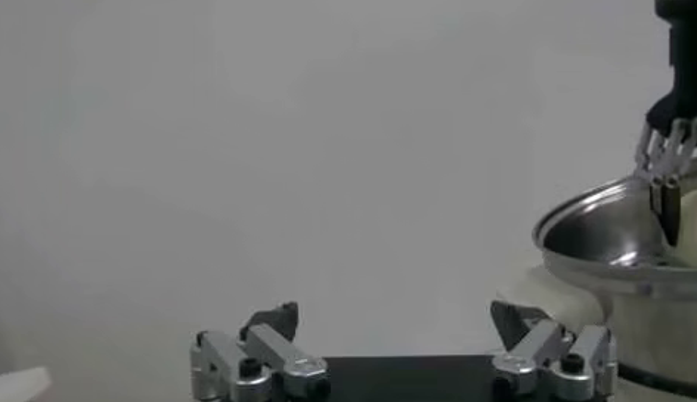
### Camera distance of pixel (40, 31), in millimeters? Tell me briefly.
Estimated at 644 millimetres.

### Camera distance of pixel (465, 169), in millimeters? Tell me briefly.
Estimated at 641 millimetres.

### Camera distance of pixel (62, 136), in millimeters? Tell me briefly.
Estimated at 663 millimetres.

